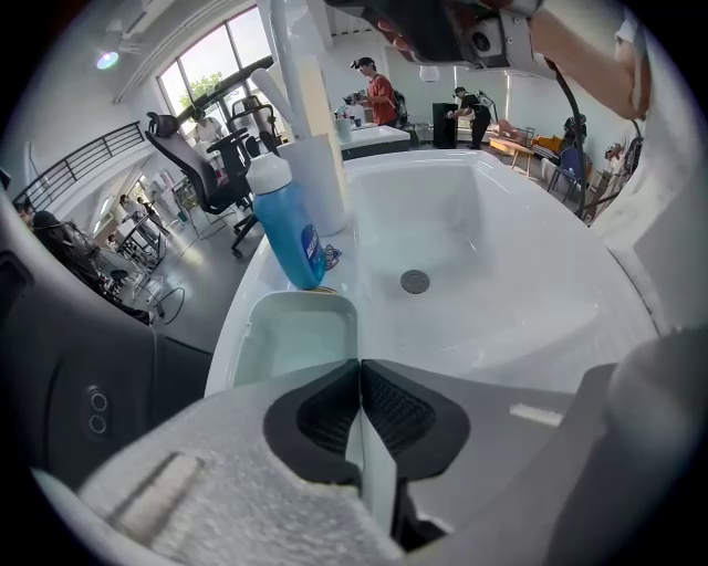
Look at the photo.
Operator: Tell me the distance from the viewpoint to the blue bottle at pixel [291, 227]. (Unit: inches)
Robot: 4.3 in
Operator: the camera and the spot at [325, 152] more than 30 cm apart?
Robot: no
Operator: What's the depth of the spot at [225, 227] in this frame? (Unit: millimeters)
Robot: 1575 mm
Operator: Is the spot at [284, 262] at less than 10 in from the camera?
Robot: yes
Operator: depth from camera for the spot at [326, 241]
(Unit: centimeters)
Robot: 20.0 cm
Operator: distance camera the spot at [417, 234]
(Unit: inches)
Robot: 15.4 in
